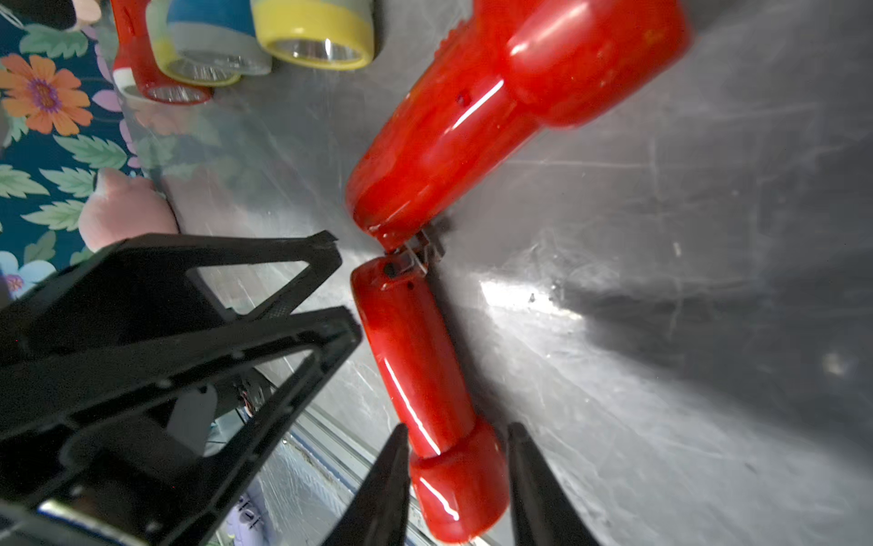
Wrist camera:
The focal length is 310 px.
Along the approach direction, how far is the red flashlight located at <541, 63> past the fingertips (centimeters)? 1.6 cm along the approach axis.
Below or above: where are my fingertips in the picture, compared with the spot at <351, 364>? The fingertips appear below the spot at <351, 364> in the picture.
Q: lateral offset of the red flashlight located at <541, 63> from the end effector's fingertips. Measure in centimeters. It's 1.9 cm to the right.
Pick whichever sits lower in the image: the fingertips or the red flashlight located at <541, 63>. The fingertips are lower in the image.
